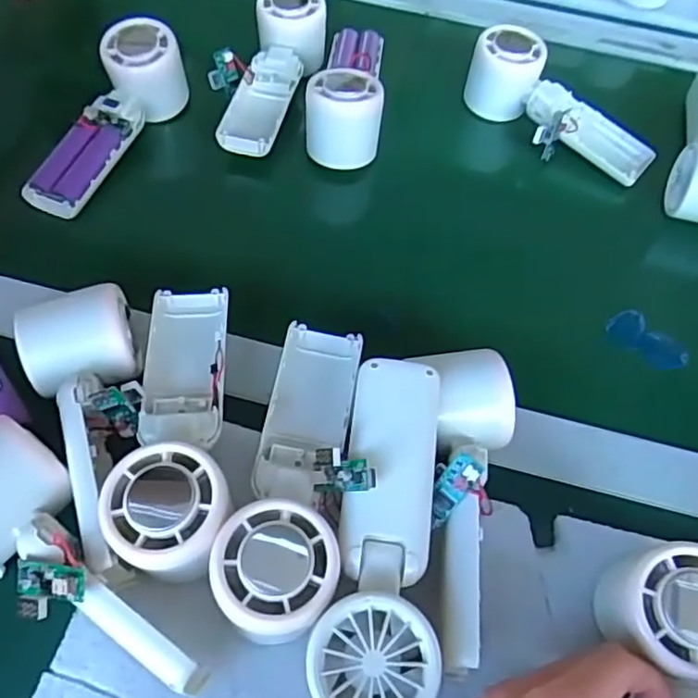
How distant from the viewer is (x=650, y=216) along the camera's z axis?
0.50 metres

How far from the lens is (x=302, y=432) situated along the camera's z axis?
359 millimetres

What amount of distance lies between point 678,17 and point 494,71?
0.25 m

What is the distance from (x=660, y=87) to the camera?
0.72 metres

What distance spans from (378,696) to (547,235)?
420 mm

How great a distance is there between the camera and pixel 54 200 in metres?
0.45

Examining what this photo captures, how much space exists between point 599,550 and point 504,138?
359mm

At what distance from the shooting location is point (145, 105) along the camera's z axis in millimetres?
497

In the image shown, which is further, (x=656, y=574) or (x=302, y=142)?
(x=302, y=142)

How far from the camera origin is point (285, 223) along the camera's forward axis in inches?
20.85

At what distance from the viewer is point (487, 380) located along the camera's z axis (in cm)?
35.0

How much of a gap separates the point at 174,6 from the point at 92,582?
2.138ft

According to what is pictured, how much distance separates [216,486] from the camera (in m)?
0.29

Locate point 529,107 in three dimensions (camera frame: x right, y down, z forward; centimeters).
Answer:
(14.7, -19.6, 52.3)

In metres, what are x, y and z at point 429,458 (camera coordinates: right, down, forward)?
(0.040, 0.054, 0.318)

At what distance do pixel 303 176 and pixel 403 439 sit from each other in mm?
276

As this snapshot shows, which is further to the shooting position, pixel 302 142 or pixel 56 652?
pixel 302 142

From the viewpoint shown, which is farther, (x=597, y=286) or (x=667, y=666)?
(x=597, y=286)

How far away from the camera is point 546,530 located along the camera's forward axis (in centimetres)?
35.4

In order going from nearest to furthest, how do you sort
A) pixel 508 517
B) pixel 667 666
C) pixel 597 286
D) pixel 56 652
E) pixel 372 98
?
pixel 667 666 < pixel 56 652 < pixel 508 517 < pixel 372 98 < pixel 597 286

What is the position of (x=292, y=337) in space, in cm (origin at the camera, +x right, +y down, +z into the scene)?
(-3.3, -0.7, 37.0)

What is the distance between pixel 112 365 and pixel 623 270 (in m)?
0.40

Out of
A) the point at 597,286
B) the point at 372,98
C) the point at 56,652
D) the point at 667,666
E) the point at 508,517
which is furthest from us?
the point at 597,286
